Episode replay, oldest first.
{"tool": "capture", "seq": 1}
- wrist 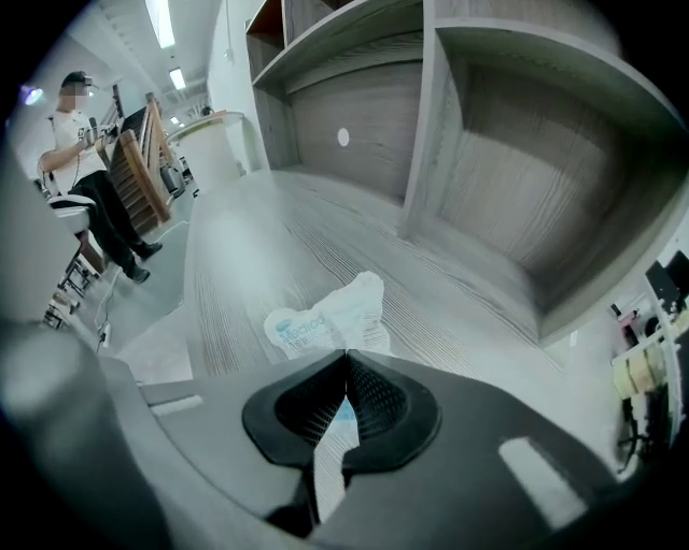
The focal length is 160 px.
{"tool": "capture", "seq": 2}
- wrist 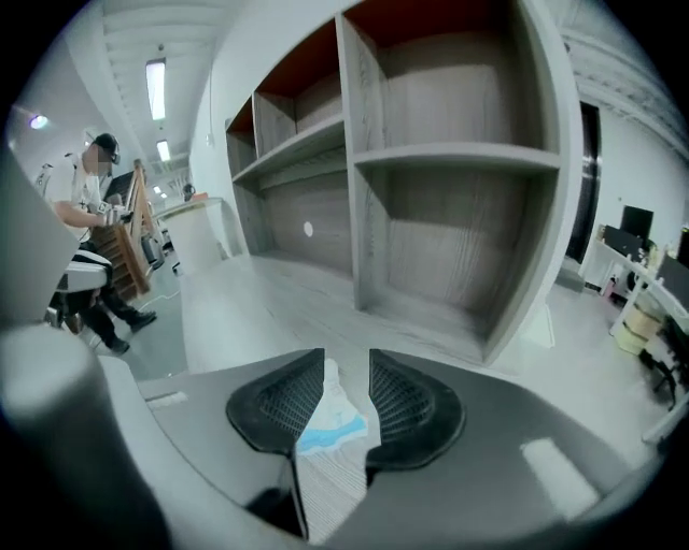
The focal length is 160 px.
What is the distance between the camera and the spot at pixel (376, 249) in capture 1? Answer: Roughly 22.7 cm
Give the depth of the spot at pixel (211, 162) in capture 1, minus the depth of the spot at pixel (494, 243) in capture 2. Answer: 45.8 cm
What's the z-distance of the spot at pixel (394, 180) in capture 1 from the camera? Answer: Roughly 31.7 cm
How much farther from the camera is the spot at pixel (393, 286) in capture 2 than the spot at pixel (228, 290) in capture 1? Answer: 20.8 cm
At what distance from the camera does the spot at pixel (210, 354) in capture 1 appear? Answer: Roughly 12.6 cm
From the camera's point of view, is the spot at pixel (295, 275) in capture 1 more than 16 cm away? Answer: Yes
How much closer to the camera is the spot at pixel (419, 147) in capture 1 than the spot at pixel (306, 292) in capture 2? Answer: 25.1 cm
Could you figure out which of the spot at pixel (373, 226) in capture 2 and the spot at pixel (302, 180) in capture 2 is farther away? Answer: The spot at pixel (302, 180) in capture 2
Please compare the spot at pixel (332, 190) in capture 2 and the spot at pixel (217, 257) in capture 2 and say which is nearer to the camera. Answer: The spot at pixel (332, 190) in capture 2
